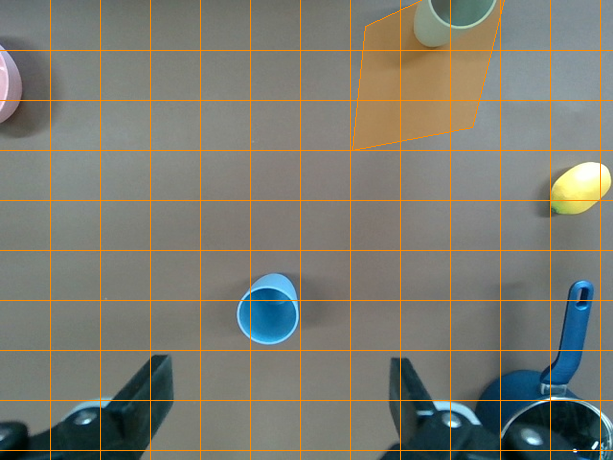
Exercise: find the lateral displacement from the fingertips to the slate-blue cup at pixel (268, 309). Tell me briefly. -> Roughly 4.6 cm to the left.
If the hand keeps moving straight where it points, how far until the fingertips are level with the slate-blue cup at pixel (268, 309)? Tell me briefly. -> That'd be 38.1 cm.
